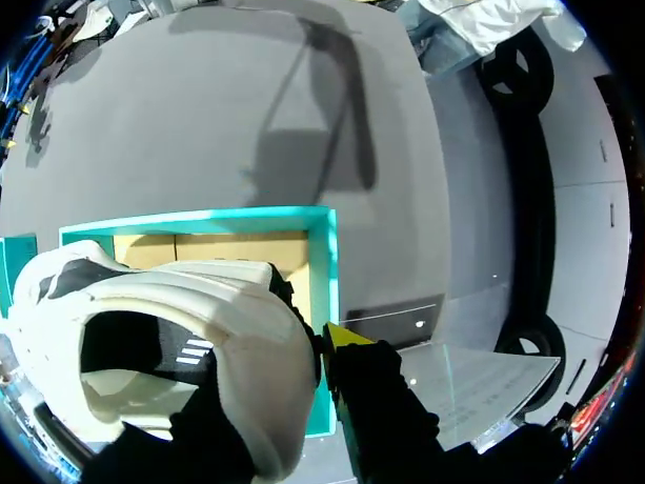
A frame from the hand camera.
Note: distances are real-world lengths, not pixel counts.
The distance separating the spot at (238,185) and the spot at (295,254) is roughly 5 inches.
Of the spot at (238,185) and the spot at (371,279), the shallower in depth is the spot at (238,185).
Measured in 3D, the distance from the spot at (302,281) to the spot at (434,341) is 13 inches.
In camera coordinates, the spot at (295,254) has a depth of 13 inches.
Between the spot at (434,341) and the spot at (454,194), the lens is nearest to the spot at (434,341).
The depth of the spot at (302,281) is 13 inches.
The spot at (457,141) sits 52 inches from the camera.
